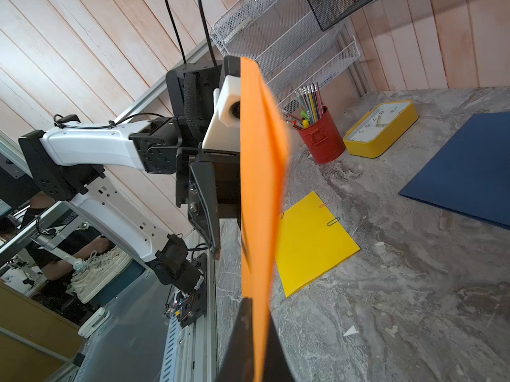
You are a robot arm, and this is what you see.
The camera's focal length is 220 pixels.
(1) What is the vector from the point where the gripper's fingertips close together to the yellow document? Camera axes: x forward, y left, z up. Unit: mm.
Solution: 330, -119, -56
